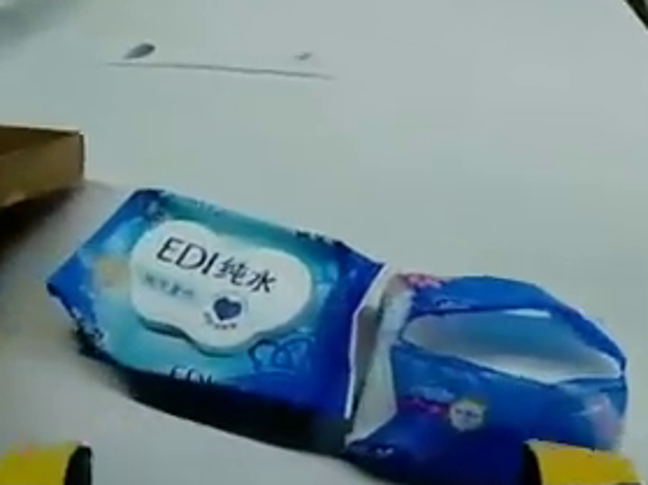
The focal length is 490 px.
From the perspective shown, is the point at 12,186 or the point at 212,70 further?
the point at 212,70

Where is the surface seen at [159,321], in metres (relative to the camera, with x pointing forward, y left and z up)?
(0.251, 0.089, -0.043)

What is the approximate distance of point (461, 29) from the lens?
22.02 inches

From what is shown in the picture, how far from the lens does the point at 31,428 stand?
23.9 cm

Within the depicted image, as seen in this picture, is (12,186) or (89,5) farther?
(89,5)

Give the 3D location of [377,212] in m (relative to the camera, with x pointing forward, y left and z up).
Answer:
(0.348, -0.038, 0.022)

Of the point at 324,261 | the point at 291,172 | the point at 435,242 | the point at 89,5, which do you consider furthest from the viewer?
the point at 89,5

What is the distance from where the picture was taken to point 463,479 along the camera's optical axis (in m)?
0.209

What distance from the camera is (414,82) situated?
0.467 m

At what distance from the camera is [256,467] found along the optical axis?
0.755ft

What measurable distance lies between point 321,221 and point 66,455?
26.5 cm

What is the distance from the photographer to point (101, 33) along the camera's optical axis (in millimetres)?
610

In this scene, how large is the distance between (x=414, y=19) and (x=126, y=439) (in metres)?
0.568

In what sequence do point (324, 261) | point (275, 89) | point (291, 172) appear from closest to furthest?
1. point (324, 261)
2. point (291, 172)
3. point (275, 89)

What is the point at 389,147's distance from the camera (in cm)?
39.7

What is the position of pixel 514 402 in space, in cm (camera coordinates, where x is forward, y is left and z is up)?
(19.2, -8.2, -6.9)

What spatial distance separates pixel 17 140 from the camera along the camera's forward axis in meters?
0.372

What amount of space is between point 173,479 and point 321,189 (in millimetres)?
229

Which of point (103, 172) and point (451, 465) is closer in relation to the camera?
point (451, 465)

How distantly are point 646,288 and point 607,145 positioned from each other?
16.8cm

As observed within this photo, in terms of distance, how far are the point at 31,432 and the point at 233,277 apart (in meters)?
0.158

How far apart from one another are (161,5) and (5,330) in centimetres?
57.0

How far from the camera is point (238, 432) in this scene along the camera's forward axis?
0.243 meters
